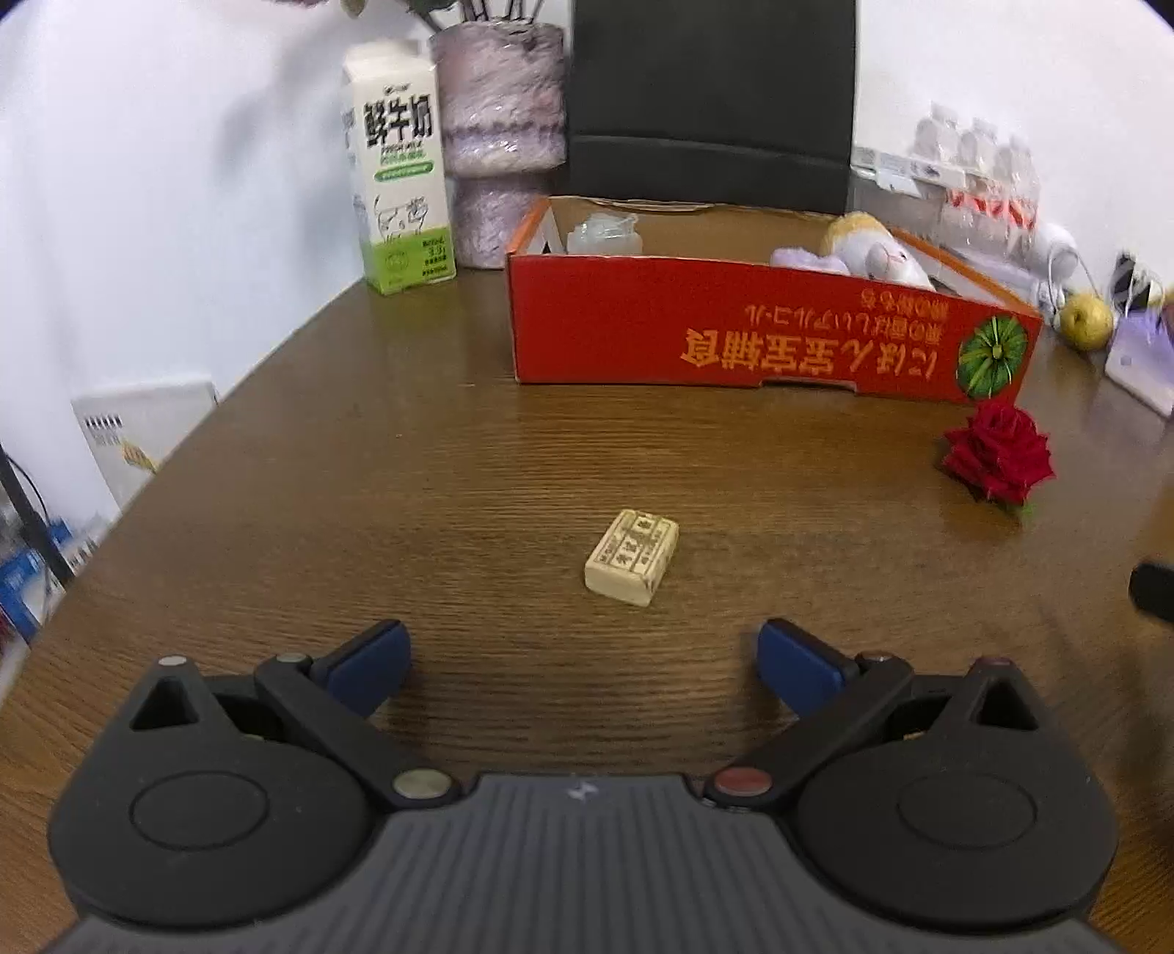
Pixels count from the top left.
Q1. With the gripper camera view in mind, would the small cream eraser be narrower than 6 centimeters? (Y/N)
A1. Y

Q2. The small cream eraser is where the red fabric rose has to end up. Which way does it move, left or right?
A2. Left

